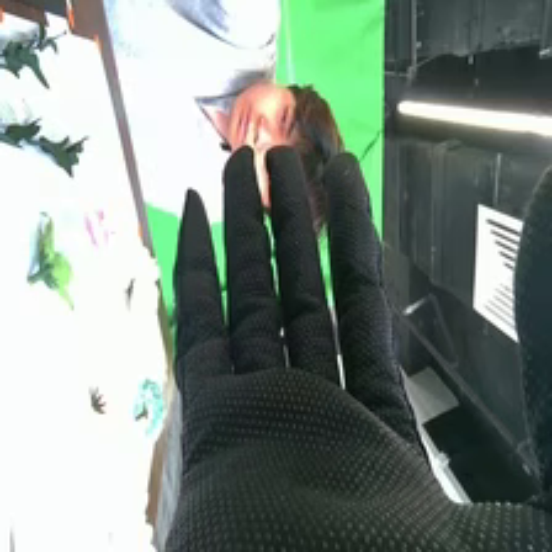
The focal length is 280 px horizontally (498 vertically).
What is the depth value of pixel (365, 107) (metres)? Use a full sentence. From where the picture was taken, pixel (365, 107) is about 1.31 m away.
How far do you reckon pixel (430, 205) is from pixel (491, 439) (metres)? Use a full sentence. Measured point to point, pixel (430, 205) and pixel (491, 439) are 1.36 m apart.
At what distance from the camera does pixel (499, 48) appear (metres)? Use a full sentence. Relative to the camera, pixel (499, 48) sits at a depth of 1.42 m.
between pixel (144, 417) and pixel (430, 205) which is further from camera
Use a full sentence. Ranking pixel (144, 417) and pixel (430, 205) by depth, the farther comes out as pixel (430, 205).
Pixel (437, 383) and pixel (434, 319): which one is nearer to the camera? Use a full sentence. Between pixel (437, 383) and pixel (434, 319), the one closer to the camera is pixel (434, 319).
Guess how far pixel (491, 439) is from the lens. [metres] Tell me briefly. The camera sees pixel (491, 439) at a depth of 2.33 m.
